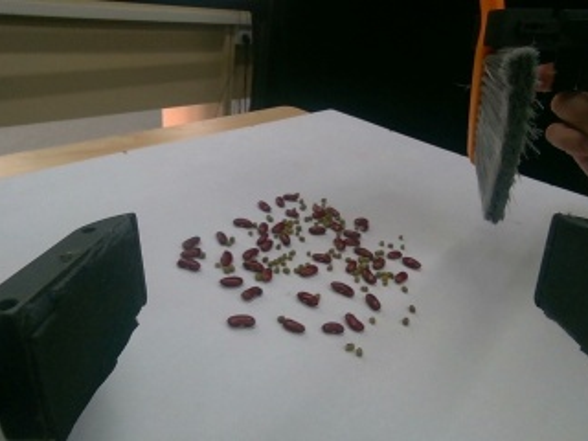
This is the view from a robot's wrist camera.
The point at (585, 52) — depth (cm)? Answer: The camera is 27 centimeters from the point at (585, 52).
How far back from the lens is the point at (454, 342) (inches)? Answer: Around 10 inches.
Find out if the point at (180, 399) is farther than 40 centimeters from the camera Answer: no
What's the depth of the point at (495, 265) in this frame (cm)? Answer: The point at (495, 265) sits about 35 centimeters away.
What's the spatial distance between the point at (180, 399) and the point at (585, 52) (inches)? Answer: Straight line: 13 inches.
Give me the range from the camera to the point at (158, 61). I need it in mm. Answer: Maybe 1543 millimeters.
